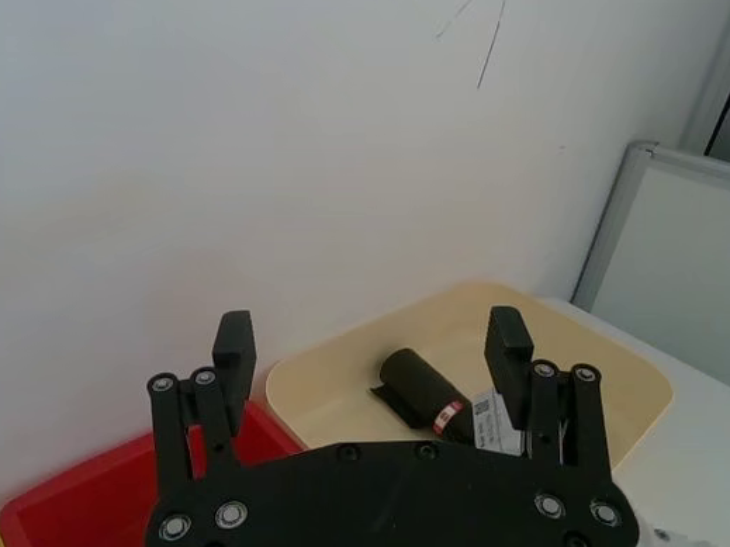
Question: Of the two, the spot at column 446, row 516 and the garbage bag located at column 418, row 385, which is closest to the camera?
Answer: The spot at column 446, row 516

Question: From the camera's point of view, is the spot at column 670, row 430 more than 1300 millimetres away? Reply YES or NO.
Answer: NO

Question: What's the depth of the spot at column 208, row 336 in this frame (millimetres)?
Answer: ~413 millimetres

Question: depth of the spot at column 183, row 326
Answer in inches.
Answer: ~15.5 inches

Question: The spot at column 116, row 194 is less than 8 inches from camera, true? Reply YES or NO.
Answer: NO

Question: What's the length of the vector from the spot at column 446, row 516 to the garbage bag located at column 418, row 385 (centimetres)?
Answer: ~44.3 centimetres

